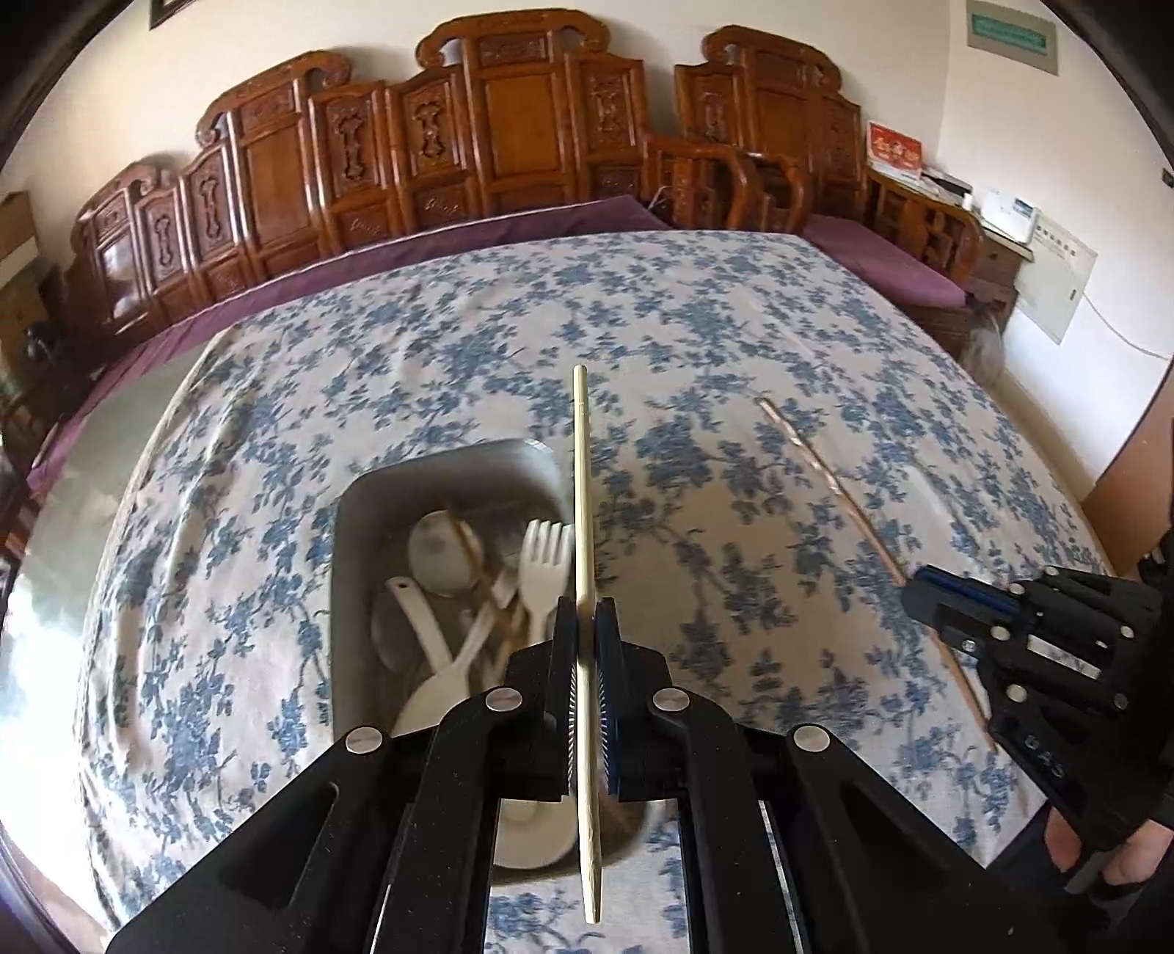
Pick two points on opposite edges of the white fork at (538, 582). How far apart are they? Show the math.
Actual span ≈ 2.5 cm
Endpoints: (519, 581), (565, 585)
Span in the image = √((565 − 519)² + (585 − 581)²) = 46 px
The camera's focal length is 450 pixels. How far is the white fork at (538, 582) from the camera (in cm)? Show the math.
Depth = focal length × actual span / span in the image = 450 × 2.5 / 46 = 24.5 cm
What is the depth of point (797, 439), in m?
0.316
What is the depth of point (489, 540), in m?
0.261
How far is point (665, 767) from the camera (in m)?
0.067
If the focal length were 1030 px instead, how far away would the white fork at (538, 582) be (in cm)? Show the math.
Depth = focal length × actual span / span in the image = 1030 × 2.5 / 46 = 56.0 cm
